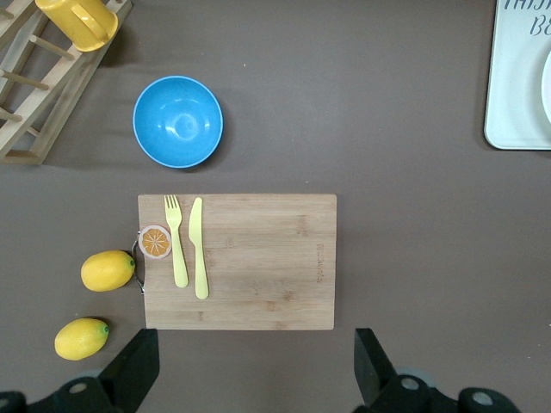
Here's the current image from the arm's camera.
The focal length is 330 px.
With respect to the gripper tips, the lateral displacement of the orange at pixel (153, 241) is 20 centimetres left.
The along-axis distance from the fingertips to the orange at pixel (153, 241) works out to 39 centimetres.
